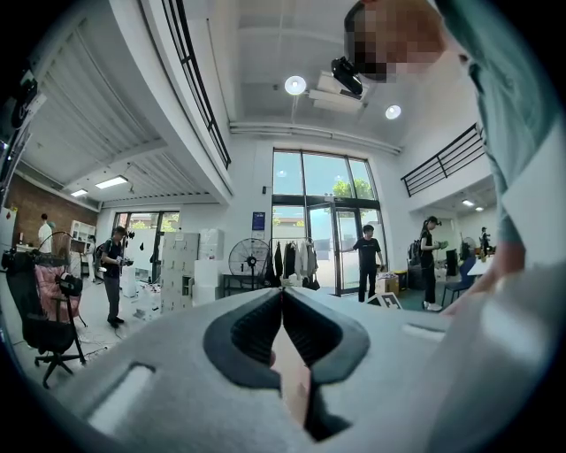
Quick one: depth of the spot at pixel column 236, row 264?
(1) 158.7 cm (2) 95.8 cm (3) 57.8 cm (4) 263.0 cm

(4)

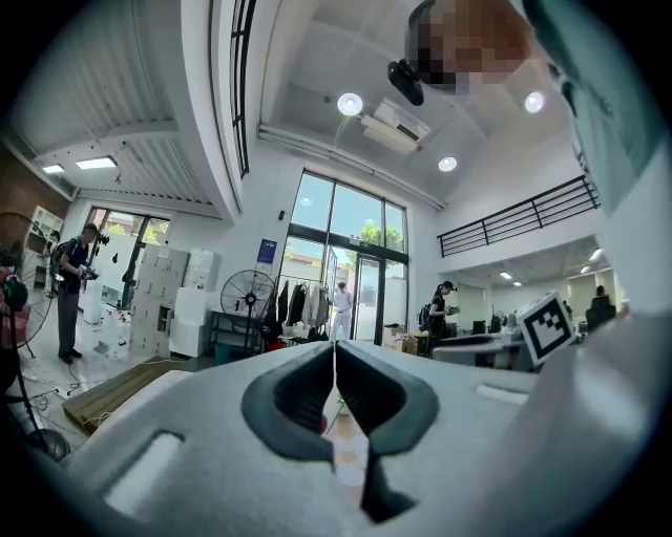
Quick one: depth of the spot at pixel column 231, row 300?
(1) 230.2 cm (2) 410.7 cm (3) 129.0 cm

(1)

